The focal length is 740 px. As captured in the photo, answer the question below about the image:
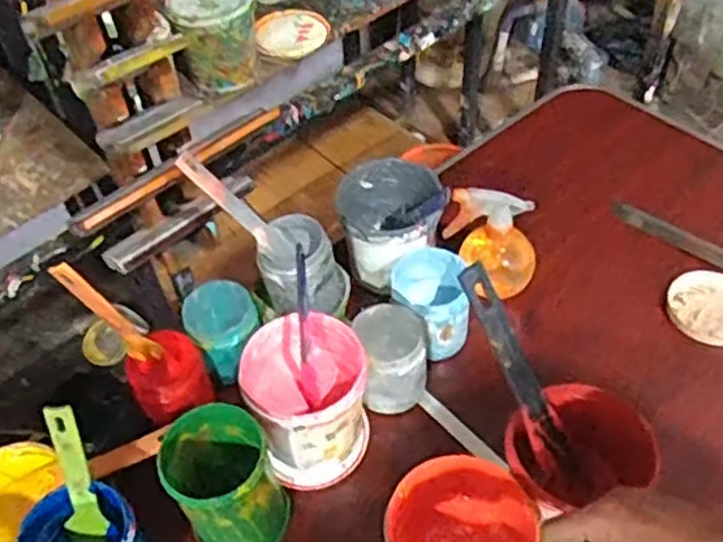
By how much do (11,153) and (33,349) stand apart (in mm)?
733

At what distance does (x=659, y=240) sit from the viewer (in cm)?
98.1

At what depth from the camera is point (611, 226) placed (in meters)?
1.014

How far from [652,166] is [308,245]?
55.1 centimetres

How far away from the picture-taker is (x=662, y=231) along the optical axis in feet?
3.234

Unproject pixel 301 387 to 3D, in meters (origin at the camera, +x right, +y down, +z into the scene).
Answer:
(-0.064, 0.123, 0.779)

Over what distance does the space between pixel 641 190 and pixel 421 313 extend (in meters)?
0.446

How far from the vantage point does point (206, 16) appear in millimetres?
1010

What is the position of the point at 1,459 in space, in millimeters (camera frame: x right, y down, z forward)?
(-378, 198, 758)

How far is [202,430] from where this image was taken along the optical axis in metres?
0.718

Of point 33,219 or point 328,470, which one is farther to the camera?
point 33,219

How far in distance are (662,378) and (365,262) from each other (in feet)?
1.197

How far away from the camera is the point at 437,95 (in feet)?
6.494

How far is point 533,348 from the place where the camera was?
877 mm

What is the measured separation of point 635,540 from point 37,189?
84.4 centimetres

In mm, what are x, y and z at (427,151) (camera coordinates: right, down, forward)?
(145, -261, 1623)

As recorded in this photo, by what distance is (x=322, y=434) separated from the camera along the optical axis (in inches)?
29.07

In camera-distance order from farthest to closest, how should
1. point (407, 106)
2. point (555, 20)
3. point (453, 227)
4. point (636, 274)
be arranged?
point (407, 106)
point (555, 20)
point (636, 274)
point (453, 227)

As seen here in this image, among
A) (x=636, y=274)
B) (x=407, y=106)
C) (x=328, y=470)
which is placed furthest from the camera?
(x=407, y=106)

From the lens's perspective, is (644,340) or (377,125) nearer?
(644,340)

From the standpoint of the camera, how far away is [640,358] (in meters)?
0.878

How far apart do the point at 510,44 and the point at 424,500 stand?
1.555 metres

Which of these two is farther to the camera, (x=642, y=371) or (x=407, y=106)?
(x=407, y=106)
